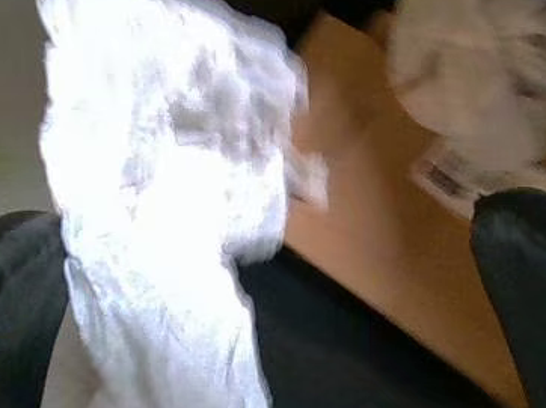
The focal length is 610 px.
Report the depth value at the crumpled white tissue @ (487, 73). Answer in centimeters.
Roughly 27.8 centimeters.
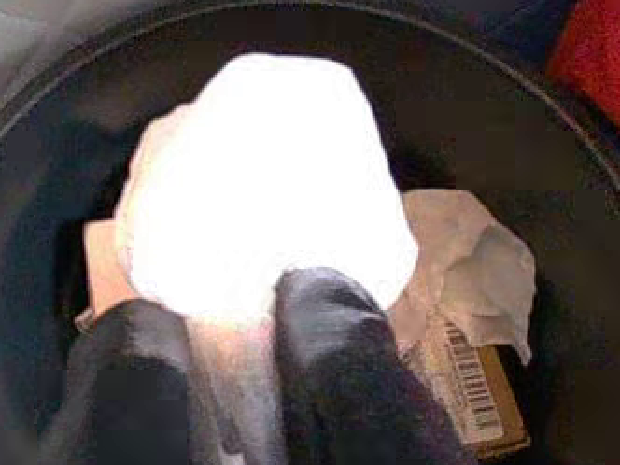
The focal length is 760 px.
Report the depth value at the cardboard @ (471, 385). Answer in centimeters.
Roughly 32.6 centimeters.
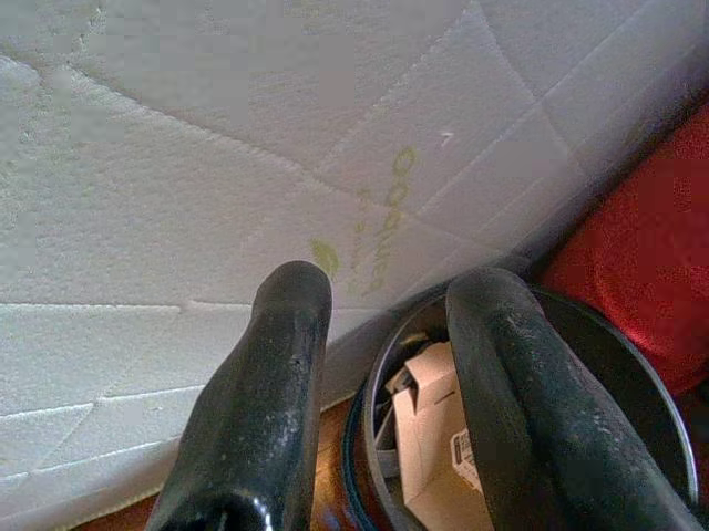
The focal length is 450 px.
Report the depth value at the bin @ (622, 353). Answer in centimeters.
Roughly 41.3 centimeters.
